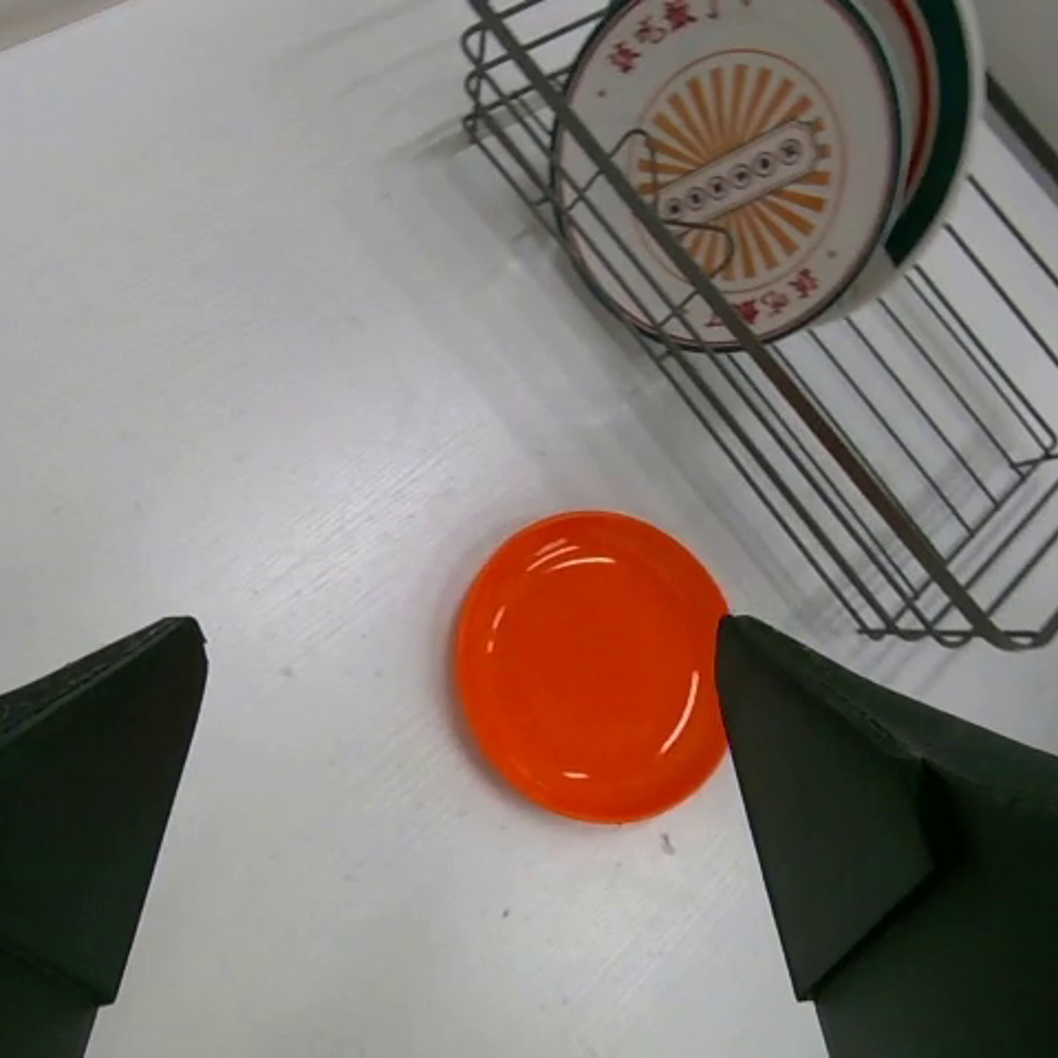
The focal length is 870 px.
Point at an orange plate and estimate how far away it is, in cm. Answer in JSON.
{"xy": [585, 640], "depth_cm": 42.5}
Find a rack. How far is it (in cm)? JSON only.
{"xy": [944, 450], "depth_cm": 53.2}
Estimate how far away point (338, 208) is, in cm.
45.6
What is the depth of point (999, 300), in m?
0.582
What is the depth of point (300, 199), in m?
0.451
